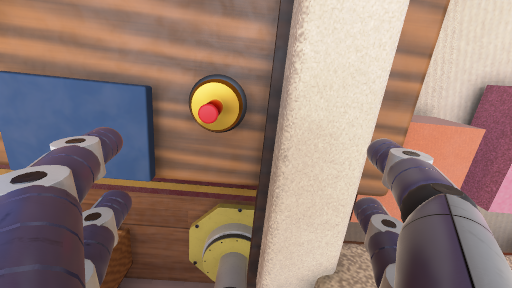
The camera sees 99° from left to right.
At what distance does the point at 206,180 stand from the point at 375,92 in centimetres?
34.2

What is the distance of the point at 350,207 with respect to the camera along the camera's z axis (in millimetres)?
368

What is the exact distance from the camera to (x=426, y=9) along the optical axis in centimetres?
36.5

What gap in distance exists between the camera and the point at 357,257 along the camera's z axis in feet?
1.504

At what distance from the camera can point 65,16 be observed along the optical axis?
361 mm

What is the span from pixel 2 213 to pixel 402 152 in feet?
0.670

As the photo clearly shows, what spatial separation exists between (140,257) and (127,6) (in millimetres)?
1522

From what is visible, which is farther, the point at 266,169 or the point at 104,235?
the point at 266,169

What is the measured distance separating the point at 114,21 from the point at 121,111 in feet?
0.482

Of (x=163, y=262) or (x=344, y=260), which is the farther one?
(x=163, y=262)

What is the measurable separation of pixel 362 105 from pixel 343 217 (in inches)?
7.37

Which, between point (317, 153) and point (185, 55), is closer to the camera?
point (317, 153)

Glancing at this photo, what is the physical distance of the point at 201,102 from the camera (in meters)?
0.366

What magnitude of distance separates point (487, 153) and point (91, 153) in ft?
2.494

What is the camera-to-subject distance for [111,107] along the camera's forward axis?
0.381m

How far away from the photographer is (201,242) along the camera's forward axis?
1.333m

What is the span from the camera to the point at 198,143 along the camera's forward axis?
43.2 centimetres

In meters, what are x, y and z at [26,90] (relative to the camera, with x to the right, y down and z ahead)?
(-0.384, -0.089, 0.370)

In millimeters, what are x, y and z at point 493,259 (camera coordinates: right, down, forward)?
(69, 34, 65)

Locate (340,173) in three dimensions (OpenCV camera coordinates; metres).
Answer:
(0.132, 0.046, 0.346)

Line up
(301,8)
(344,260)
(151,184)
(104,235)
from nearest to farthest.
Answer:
(104,235) < (301,8) < (344,260) < (151,184)

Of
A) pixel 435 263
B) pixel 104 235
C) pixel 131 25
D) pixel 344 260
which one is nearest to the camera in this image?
pixel 435 263

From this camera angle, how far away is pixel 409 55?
38.7cm
